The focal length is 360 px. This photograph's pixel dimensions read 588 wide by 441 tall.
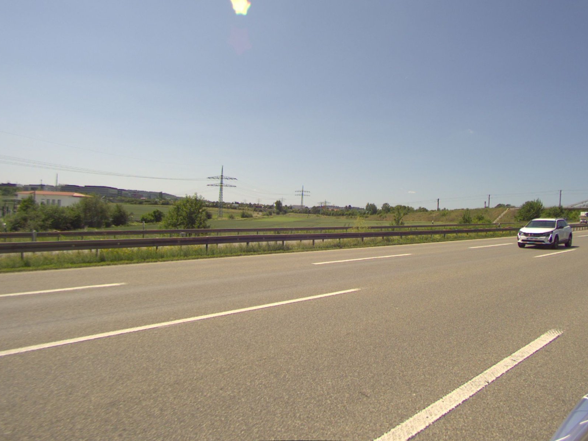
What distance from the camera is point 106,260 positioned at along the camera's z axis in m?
12.5

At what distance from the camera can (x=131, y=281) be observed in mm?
8680

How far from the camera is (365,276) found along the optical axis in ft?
31.1

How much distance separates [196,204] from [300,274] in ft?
94.1

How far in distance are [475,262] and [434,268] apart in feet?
8.67

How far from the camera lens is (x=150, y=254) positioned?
1347 centimetres

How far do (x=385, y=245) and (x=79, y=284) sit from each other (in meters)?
15.8

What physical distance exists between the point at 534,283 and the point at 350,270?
4524 millimetres

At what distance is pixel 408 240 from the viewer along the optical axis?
23127 mm

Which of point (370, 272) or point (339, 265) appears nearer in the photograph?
point (370, 272)

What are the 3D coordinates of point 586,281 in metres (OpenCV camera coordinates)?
(7.12, 1.42, 8.75)

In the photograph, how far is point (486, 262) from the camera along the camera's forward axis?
40.9ft

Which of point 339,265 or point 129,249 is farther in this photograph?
point 129,249

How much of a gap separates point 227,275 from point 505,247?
16.7 meters

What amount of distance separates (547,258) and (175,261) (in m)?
13.9

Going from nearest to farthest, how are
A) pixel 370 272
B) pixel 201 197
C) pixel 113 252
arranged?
pixel 370 272 → pixel 113 252 → pixel 201 197

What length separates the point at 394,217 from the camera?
188 ft

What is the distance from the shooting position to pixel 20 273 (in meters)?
10.1

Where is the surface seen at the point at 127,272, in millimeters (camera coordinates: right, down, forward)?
(-4618, 1384, 10243)

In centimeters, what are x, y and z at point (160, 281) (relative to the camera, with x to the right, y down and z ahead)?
(-315, 138, 871)

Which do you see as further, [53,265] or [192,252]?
[192,252]

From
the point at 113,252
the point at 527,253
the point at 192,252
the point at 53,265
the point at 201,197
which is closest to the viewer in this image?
the point at 53,265

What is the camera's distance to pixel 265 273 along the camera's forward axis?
10073 mm
